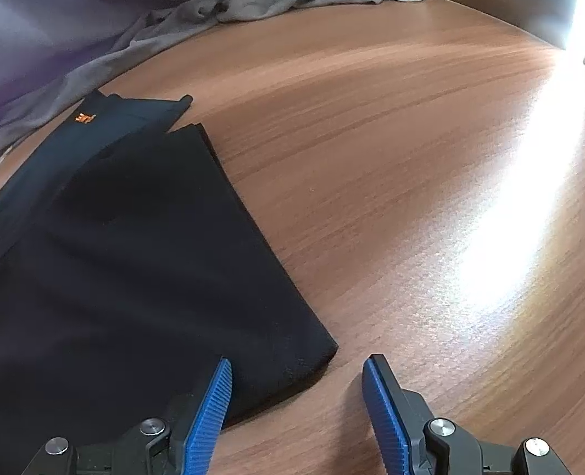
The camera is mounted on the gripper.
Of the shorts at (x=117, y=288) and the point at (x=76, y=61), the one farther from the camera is the point at (x=76, y=61).
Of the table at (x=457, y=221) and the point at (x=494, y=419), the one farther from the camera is the table at (x=457, y=221).
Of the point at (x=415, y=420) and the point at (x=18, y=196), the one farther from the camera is the point at (x=18, y=196).
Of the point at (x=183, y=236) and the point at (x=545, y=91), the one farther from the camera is the point at (x=545, y=91).
